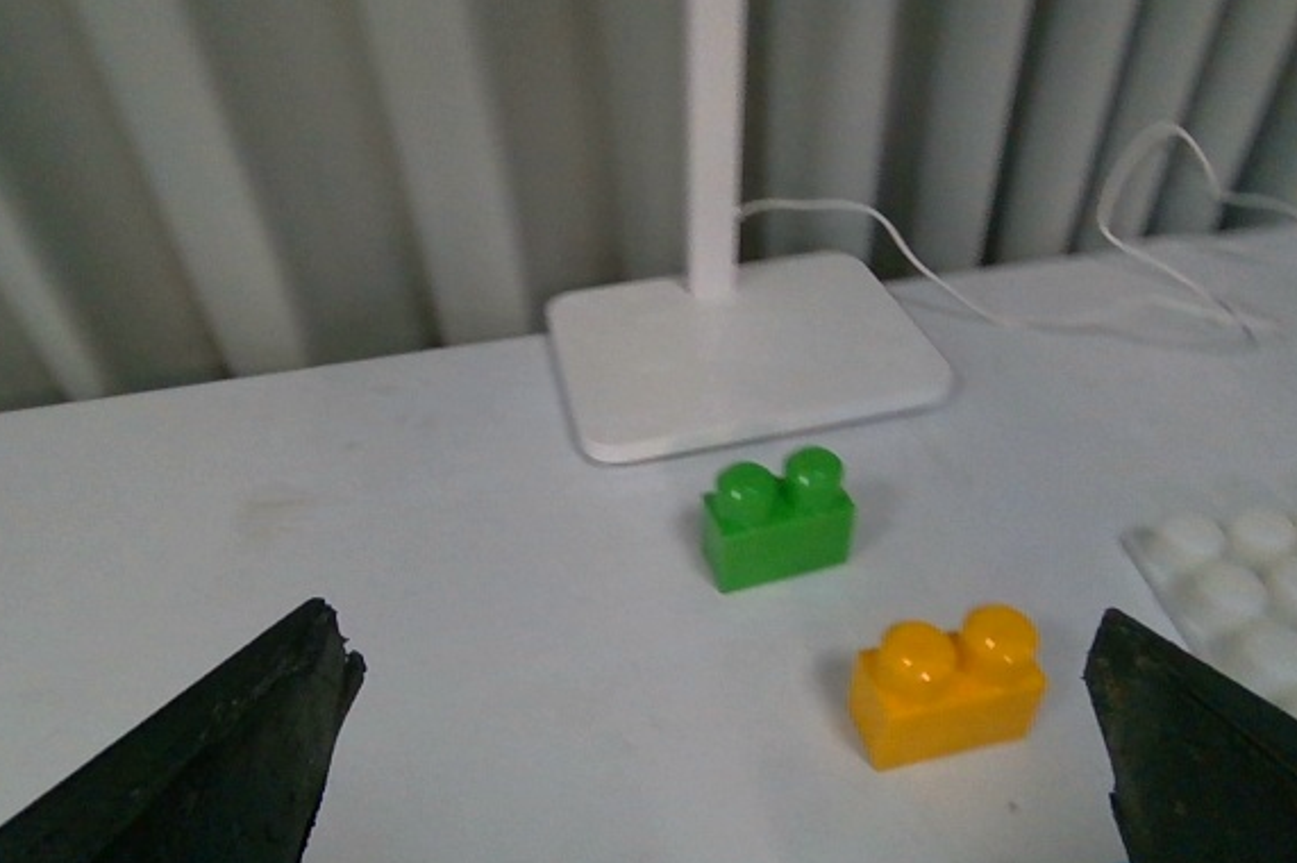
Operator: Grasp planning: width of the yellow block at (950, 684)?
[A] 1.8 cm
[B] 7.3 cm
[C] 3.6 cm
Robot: B
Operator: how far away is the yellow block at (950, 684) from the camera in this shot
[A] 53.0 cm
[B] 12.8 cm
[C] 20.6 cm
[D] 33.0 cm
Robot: D
